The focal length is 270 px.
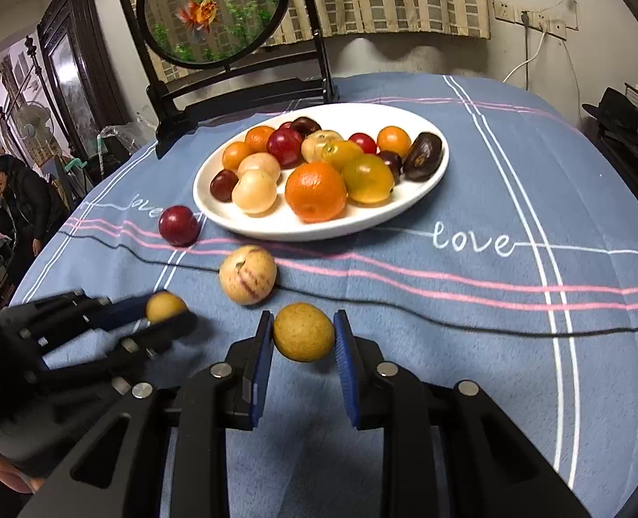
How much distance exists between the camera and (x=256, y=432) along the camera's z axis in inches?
4.84

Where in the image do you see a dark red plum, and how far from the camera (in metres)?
(178, 225), 0.222 metres

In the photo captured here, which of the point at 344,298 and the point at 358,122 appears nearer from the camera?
the point at 344,298

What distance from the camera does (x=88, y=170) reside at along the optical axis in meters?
1.216

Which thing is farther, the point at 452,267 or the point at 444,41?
the point at 444,41

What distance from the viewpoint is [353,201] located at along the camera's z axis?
21.8cm

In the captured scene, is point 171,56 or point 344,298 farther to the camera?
point 171,56

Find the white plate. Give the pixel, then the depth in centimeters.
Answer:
(375, 213), 16.5 centimeters

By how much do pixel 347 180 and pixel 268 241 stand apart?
0.080m

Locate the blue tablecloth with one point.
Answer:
(507, 315)

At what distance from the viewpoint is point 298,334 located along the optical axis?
0.355 feet

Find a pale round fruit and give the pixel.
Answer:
(247, 275)

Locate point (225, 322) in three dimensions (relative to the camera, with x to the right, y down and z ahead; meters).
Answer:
(-0.064, 0.044, 0.177)

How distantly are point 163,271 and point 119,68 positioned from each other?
64.66 inches

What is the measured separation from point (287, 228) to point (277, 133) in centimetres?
14.6

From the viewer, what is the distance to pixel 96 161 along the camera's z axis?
1.182 meters

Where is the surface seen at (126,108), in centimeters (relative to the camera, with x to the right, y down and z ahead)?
(-115.5, -90.6, 113.9)

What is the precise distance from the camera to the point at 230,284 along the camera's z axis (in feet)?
0.540

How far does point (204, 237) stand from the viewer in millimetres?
241

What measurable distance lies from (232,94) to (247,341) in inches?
18.88

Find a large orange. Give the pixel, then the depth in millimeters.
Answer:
(316, 191), 183 millimeters

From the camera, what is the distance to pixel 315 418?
0.124 meters
